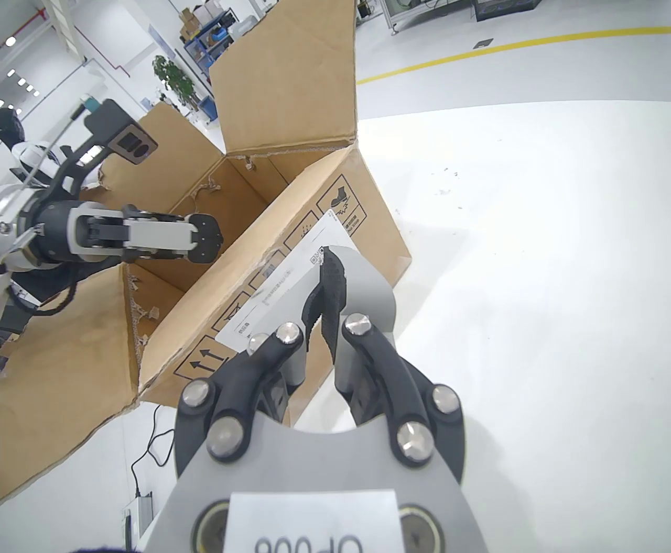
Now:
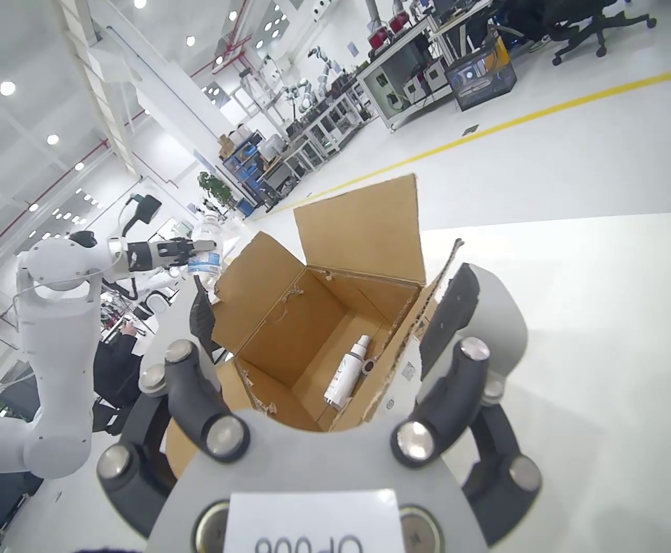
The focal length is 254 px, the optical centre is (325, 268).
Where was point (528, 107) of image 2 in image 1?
[551, 28]
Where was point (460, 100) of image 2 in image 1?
[477, 7]
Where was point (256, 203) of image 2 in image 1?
hidden
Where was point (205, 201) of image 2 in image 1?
[162, 96]
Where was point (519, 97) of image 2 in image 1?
[540, 17]
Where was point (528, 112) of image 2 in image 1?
[551, 34]
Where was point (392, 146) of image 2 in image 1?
[390, 52]
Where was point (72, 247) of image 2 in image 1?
out of view
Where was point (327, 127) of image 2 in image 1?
hidden
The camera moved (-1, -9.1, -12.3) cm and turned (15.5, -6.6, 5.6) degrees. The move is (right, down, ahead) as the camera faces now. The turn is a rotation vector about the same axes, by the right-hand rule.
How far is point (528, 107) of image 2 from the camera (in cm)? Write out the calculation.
In image 1: (551, 28)
Lens distortion: too large to triangulate
Estimated depth ~ 171.6 cm
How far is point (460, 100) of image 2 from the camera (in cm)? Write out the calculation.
In image 1: (477, 7)
Lens distortion: too large to triangulate
Estimated depth ~ 236.8 cm
